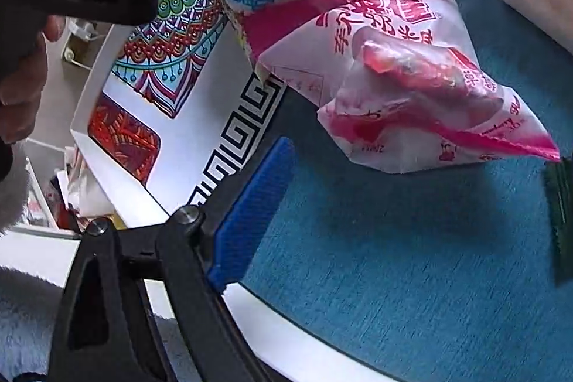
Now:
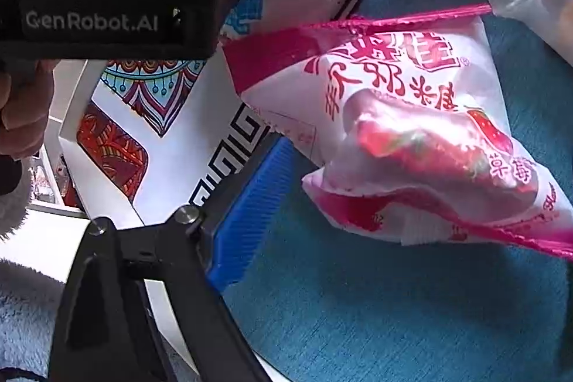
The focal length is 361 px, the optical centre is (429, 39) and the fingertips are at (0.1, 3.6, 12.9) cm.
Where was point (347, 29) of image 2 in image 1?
out of view
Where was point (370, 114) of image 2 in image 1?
[372, 41]
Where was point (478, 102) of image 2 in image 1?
[452, 46]
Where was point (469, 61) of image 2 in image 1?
[442, 16]
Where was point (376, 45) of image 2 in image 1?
[369, 6]
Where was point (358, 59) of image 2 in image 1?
[357, 11]
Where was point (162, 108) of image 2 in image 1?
[172, 93]
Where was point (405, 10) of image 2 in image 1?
out of view
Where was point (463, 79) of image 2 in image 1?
[438, 29]
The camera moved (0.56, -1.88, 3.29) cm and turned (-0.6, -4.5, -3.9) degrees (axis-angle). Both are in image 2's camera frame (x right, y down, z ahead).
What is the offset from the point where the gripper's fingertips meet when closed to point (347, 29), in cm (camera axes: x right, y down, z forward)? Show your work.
Same point in image 1: out of view, so can't triangulate
Estimated depth ≈ 12.6 cm
Right of the camera = (x − centre x) × depth / focal length = (347 − 429) × 12.6 / 361 = -2.9 cm
Down from the camera = (y − centre y) × depth / focal length = (29 − 39) × 12.6 / 361 = -0.3 cm
Offset = (right, down, depth) − fingertips = (-2.9, -0.3, 12.6) − (0.1, 3.6, 12.9) = (-3.0, -3.9, -0.3) cm
Between the fingers? no
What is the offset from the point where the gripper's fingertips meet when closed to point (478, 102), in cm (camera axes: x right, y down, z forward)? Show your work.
Same point in image 1: (452, 46)
Lens distortion: small
Without the rotation = (452, 46) rotated by (0.6, 4.5, 3.9) degrees = (480, 45)
Parallax in y = 45 − 102 = -57 px
Pixels from centre = 45 − 39 = 6 px
Depth = (focal length × move down − pixels from centre × move ahead) / parallax = (361 × (-1.88) − 6 × 3.29) / (-57) = (-678.68 − 19.74) / (-57) = -698.42 / (-57) = 12.3 cm
Right of the camera = (x − centre x) × depth / focal length = (478 − 429) × 12.3 / 361 = 1.7 cm
Down from the camera = (y − centre y) × depth / focal length = (102 − 39) × 12.3 / 361 = 2.1 cm
Offset = (right, down, depth) − fingertips = (1.7, 2.1, 12.3) − (0.1, 3.6, 12.9) = (1.6, -1.5, -0.6) cm
Between the fingers? maybe
